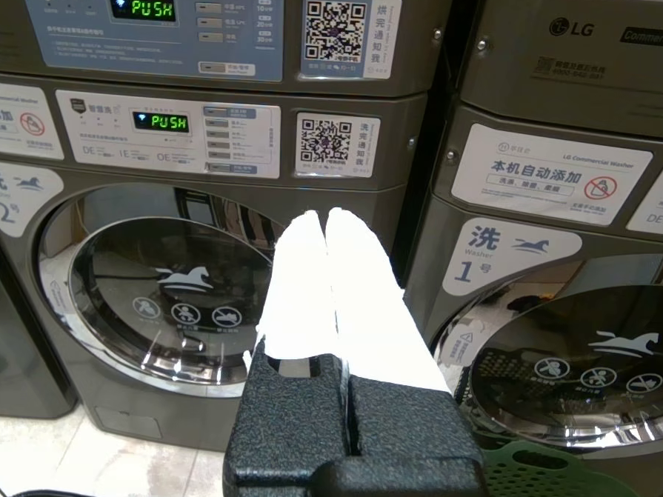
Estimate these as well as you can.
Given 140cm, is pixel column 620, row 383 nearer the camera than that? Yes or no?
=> Yes
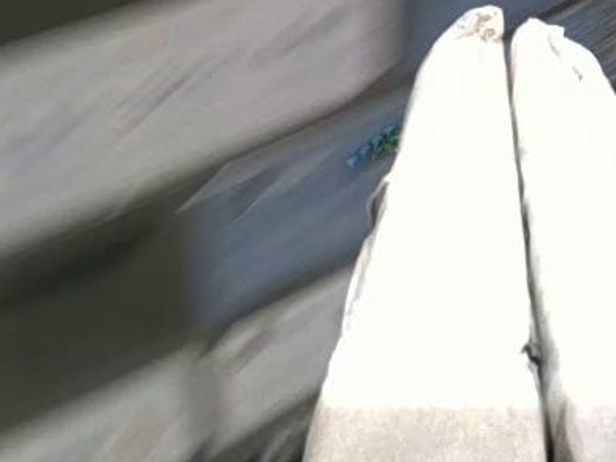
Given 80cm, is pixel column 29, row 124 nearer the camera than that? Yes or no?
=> Yes
